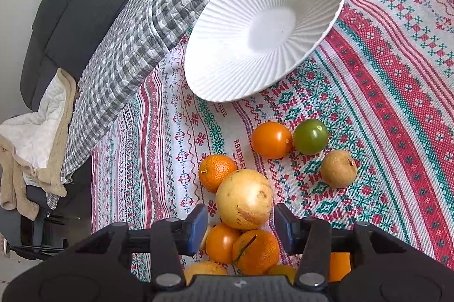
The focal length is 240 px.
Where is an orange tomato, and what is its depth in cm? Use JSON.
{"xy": [271, 139], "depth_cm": 19.0}
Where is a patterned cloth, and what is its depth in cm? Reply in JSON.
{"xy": [403, 83], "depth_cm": 14.3}
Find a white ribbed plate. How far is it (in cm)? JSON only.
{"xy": [274, 11], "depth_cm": 24.6}
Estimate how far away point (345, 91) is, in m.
0.178
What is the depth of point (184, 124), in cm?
30.9
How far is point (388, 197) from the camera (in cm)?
13.7
